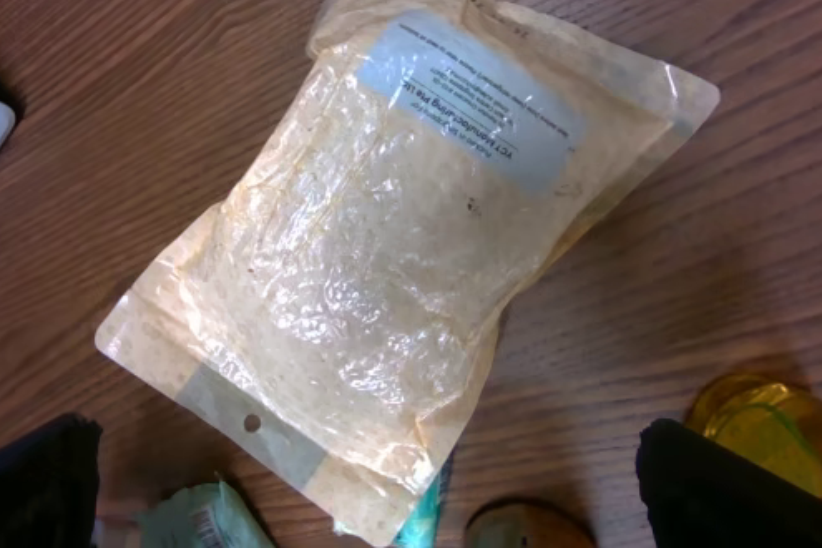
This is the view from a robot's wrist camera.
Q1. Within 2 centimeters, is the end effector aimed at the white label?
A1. no

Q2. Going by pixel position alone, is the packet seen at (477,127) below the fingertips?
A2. No.

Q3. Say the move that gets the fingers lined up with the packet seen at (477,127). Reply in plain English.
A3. To point right at the packet, I need to shift 3.3 centimeters right and 3.1 centimeters up.

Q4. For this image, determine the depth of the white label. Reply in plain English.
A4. Seen from the camera, the white label lies at a depth of 18.3 centimeters.

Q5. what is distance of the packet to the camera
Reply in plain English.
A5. Seen from the camera, the packet lies at a depth of 18.8 centimeters.

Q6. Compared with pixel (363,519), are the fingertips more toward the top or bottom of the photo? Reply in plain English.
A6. The fingertips are closer to the top edge than pixel (363,519).

